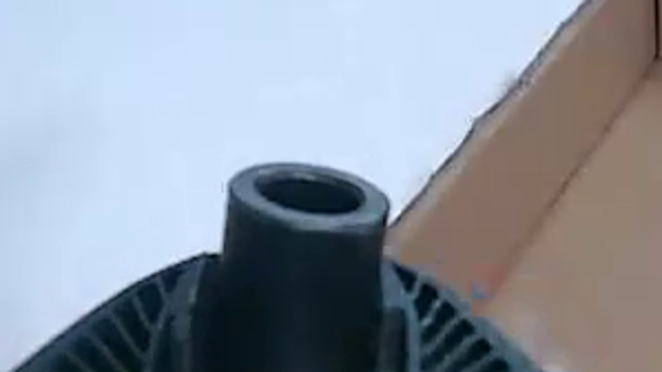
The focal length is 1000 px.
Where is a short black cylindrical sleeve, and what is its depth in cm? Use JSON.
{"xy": [300, 366], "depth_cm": 11.4}
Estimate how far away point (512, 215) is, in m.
0.25
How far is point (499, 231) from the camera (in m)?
0.25
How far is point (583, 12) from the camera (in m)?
0.28
